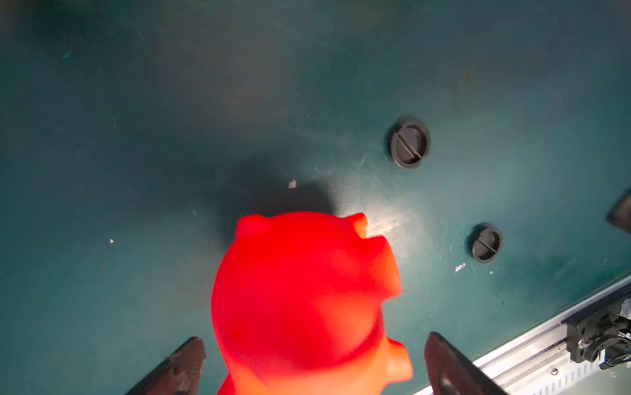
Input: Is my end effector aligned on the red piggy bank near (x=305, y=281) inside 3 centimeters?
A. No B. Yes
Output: B
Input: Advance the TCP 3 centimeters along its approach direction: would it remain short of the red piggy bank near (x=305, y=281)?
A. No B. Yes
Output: A
